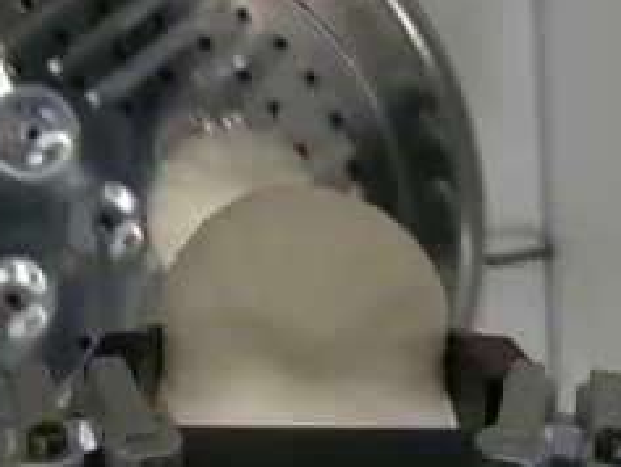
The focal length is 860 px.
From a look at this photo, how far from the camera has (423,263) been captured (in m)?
0.238

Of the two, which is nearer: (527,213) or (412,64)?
(412,64)

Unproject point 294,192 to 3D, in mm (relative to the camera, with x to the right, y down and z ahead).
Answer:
(-5, -12, 238)

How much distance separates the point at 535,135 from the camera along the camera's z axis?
1.994ft

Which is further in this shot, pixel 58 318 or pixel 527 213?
pixel 527 213

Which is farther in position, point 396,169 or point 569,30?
point 569,30

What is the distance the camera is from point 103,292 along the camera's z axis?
14.80 inches

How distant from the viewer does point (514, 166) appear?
600 mm

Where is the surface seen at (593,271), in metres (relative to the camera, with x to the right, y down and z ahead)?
(0.174, 0.022, 0.546)

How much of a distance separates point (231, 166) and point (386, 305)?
0.139 metres

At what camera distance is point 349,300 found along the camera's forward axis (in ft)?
0.763

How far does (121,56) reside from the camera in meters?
0.392

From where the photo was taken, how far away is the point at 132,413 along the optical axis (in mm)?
165

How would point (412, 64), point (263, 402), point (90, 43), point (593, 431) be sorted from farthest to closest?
point (90, 43) → point (412, 64) → point (263, 402) → point (593, 431)

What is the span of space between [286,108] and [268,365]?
202 millimetres

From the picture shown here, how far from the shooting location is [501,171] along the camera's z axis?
59.6cm

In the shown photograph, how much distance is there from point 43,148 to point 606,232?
0.340 metres

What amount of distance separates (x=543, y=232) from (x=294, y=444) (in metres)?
0.459

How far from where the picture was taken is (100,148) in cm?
38.4

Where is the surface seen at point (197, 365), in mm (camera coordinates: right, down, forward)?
(-30, 34, 228)

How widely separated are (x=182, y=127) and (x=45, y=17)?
0.270 feet

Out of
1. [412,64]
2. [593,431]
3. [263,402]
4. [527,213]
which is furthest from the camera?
[527,213]

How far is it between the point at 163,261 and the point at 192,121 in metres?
0.070
